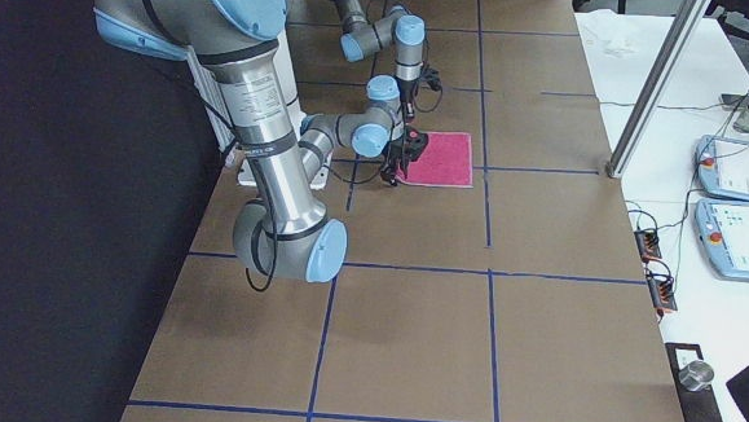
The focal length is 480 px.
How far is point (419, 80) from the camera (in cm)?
137.2
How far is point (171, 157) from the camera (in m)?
1.318
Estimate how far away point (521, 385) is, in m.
1.064
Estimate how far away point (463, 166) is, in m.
1.464
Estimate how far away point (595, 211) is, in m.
1.363
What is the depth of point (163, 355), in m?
1.103
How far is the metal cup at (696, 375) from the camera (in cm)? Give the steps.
Real size ≈ 7.5 cm
Endpoints: (678, 375), (713, 375)
Size in pixels = 713 - 678 = 35 px
Depth = focal length × real size / size in pixels = 480 × 7.5 / 35 = 102.9 cm
